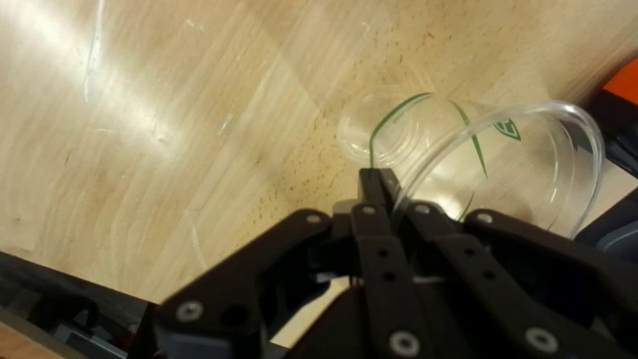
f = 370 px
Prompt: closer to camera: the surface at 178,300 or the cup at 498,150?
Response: The surface at 178,300.

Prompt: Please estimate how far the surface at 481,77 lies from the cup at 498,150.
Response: ~0.054 m.

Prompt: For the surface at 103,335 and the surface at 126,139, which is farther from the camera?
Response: The surface at 103,335.

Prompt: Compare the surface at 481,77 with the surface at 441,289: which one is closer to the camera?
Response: The surface at 441,289.

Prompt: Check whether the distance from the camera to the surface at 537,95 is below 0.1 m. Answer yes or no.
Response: No.

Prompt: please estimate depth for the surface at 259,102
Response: ~0.237 m.

